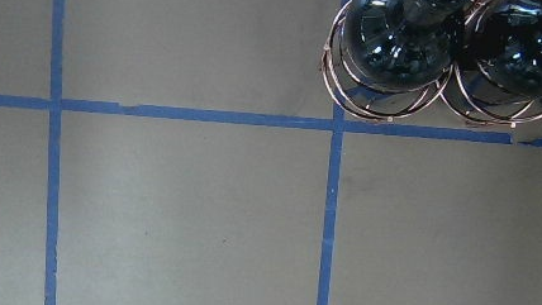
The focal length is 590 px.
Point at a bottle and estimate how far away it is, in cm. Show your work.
Location: (402, 33)
Edge pixels: (352, 0), (463, 29)
Size in pixels = √((463 - 352)² + (29 - 0)²) = 115 px
Real size ≈ 6.7 cm
Distance = focal length × real size / size in pixels = 590 × 6.7 / 115 = 34.4 cm
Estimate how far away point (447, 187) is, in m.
0.523
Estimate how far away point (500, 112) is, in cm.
49.0
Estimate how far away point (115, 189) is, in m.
0.516
